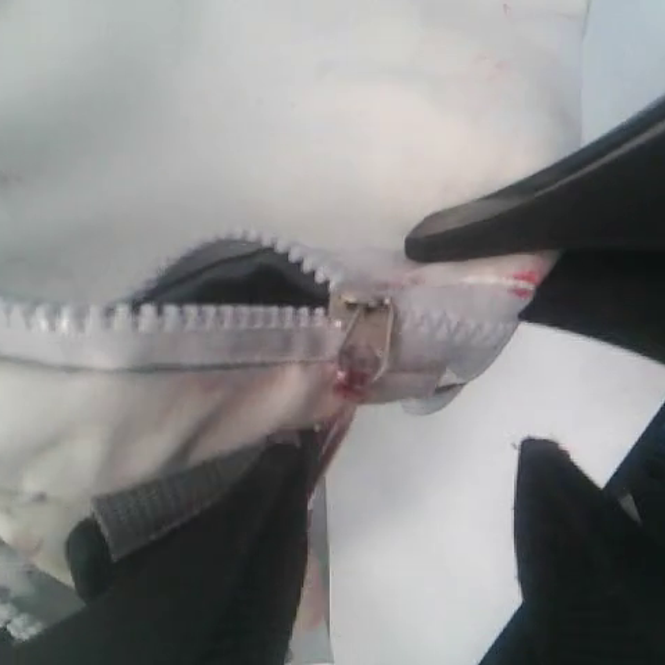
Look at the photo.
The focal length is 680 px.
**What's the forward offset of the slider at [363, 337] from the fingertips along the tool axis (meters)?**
0.017 m

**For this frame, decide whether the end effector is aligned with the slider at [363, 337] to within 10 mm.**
no

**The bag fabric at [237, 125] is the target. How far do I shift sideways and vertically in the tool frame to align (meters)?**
left 0.065 m; up 0.043 m

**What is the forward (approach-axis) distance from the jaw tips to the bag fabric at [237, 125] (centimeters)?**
17.2 cm

